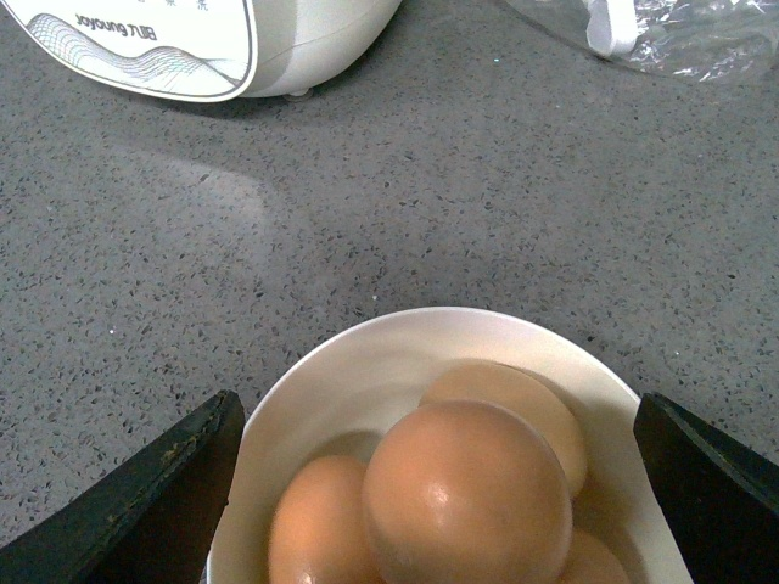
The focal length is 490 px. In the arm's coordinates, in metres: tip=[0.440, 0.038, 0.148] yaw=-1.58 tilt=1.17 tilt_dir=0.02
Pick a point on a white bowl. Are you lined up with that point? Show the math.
White bowl: pixel (345, 394)
Where the gripper would land, going straight down: (428, 408)
Error right in the image ≈ -0.024 m
Error up in the image ≈ 0.023 m
Image right, in the arm's axes = (cos(yaw), sin(yaw)) = (cos(-1.58), sin(-1.58)) = (-0.009, -1.000)
Image up, in the arm's axes = (-sin(yaw), cos(yaw)) = (1.000, -0.009)
Move = error right × image right + error up × image up = -0.024 × (-0.009, -1.000) + 0.023 × (1.000, -0.009) = (0.023, 0.024) m
Target = tip + move = (0.440, 0.038) + (0.023, 0.024) = (0.463, 0.062) m
Distance to move = √(0.023² + 0.024²) = 0.033 m
Lined up (within 0.02 m)? 0.033 ≥ 0.02, so no
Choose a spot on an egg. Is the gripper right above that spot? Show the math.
Egg: pixel (466, 501)
Where the gripper would land, going straight down: (428, 408)
Error right in the image ≈ 0.006 m
Error up in the image ≈ -0.019 m
Image right, in the arm's axes = (cos(yaw), sin(yaw)) = (cos(-1.58), sin(-1.58)) = (-0.009, -1.000)
Image up, in the arm's axes = (-sin(yaw), cos(yaw)) = (1.000, -0.009)
Move = error right × image right + error up × image up = 0.006 × (-0.009, -1.000) + (-0.019) × (1.000, -0.009) = (-0.019, -0.006) m
Target = tip + move = (0.440, 0.038) + (-0.019, -0.006) = (0.421, 0.032) m
Distance to move = √((-0.019)² + (-0.006)²) = 0.01992 m
Lined up (within 0.02 m)? 0.01992 < 0.02, so yes
